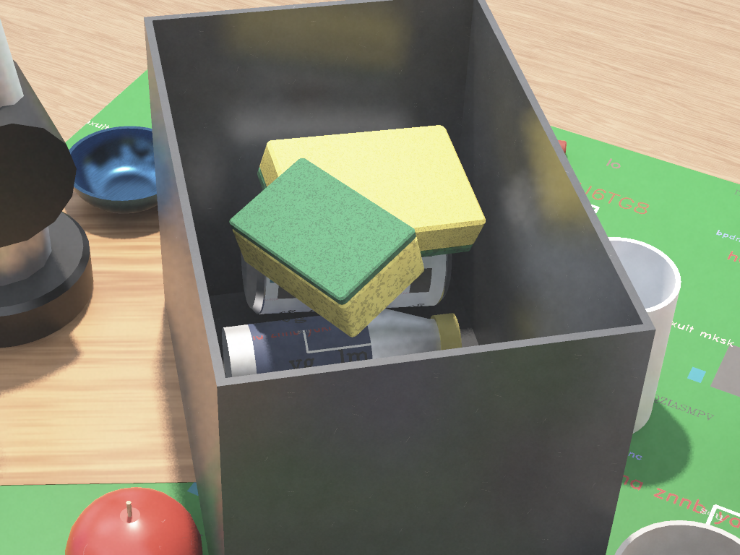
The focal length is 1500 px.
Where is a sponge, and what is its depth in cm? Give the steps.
Location: (328, 246)
Opposite edges: (259, 194), (398, 294)
Apparent size = sqrt((398 - 259)^2 + (294 - 194)^2) = 171 px
Real size: about 9.2 cm
Distance from the camera = focal length * real size / apparent size = 1500 * 9.2 / 171 = 80.7 cm
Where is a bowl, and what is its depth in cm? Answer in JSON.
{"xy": [116, 169], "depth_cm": 110.5}
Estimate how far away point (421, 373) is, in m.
0.668
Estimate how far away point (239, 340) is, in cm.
91.1
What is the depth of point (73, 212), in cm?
107.5
